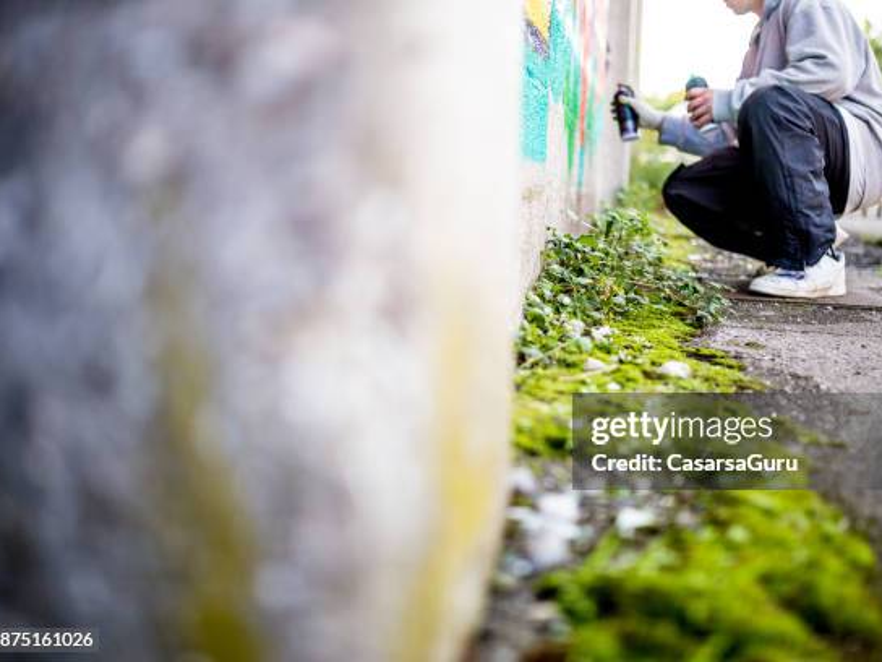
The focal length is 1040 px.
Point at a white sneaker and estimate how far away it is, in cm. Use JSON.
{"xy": [806, 279], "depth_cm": 293.5}
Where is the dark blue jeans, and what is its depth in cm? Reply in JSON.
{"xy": [770, 180], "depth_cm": 275.8}
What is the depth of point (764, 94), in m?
2.759
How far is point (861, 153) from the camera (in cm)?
289.0
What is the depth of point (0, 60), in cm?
139.2
